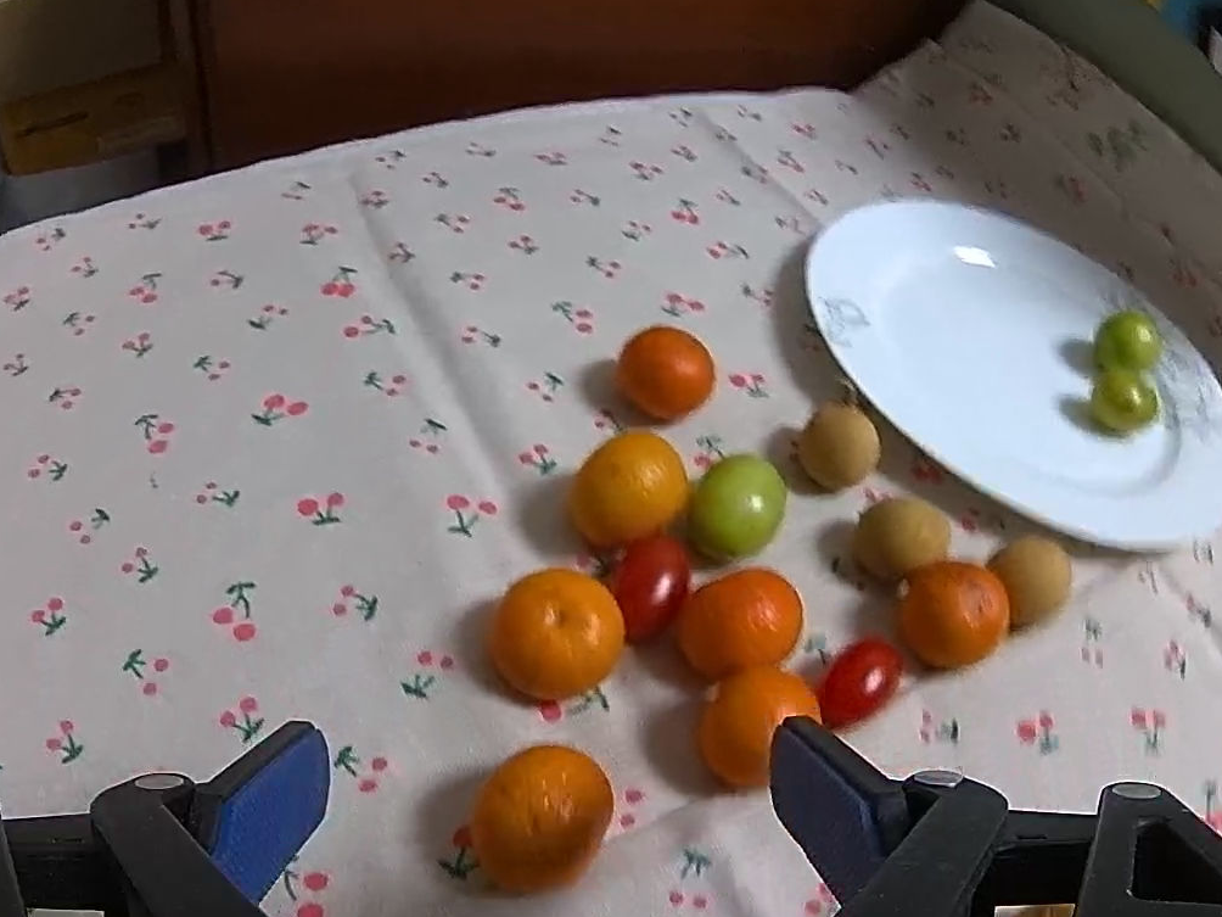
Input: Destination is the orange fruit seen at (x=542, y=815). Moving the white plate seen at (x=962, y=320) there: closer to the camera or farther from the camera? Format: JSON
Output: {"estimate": "closer"}
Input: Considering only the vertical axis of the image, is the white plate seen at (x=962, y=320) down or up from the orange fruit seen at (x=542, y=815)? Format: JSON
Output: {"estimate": "up"}
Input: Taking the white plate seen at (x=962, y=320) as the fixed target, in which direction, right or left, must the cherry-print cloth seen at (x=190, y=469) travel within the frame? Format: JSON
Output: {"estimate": "right"}
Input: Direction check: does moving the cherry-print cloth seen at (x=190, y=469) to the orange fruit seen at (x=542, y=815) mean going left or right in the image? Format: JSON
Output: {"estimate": "right"}
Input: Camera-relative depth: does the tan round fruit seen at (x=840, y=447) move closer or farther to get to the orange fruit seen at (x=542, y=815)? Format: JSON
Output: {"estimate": "closer"}
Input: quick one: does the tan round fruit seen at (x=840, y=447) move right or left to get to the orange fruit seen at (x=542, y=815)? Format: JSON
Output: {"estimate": "left"}
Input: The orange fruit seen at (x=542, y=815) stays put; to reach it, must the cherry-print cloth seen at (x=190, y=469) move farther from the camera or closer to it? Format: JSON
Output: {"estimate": "closer"}
